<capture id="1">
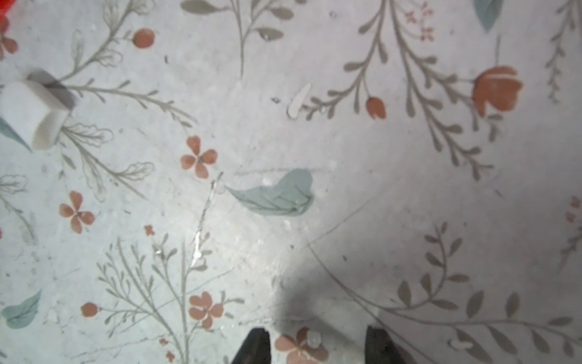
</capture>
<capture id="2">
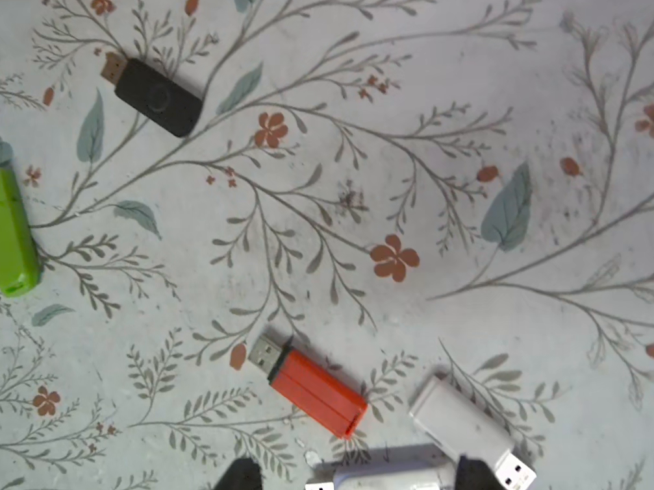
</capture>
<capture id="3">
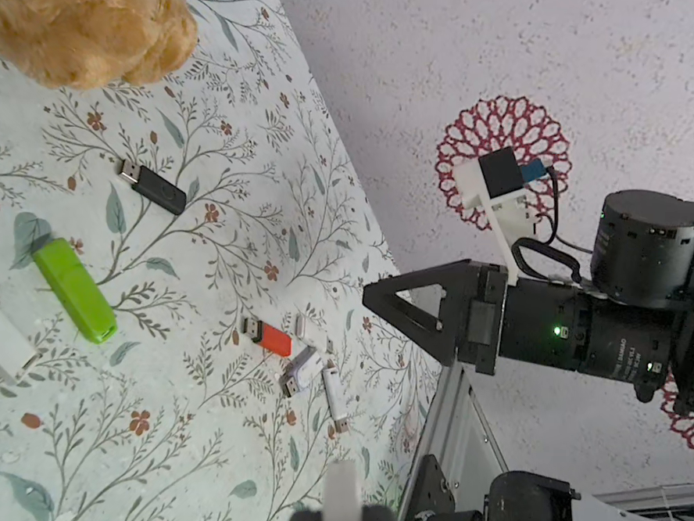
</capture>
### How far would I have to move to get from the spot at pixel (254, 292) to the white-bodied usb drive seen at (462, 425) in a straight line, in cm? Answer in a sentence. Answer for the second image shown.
Going straight from the spot at pixel (254, 292) to the white-bodied usb drive seen at (462, 425) covers 10.0 centimeters.

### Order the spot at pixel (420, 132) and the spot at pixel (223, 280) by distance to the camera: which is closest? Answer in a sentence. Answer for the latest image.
Out of the spot at pixel (420, 132) and the spot at pixel (223, 280), closest to the camera is the spot at pixel (223, 280).

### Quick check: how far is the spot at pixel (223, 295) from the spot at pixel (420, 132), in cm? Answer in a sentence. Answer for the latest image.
In the real scene, the spot at pixel (223, 295) and the spot at pixel (420, 132) are separated by 41.7 centimeters, point to point.

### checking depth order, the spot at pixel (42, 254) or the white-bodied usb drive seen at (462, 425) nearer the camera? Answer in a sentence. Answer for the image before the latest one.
Checking the spot at pixel (42, 254) against the white-bodied usb drive seen at (462, 425), the one with less depth is the white-bodied usb drive seen at (462, 425).

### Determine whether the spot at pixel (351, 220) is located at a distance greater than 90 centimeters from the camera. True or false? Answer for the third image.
false

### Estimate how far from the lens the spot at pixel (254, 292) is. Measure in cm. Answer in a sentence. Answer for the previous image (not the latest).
Seen from the camera, the spot at pixel (254, 292) lies at a depth of 19.5 centimeters.

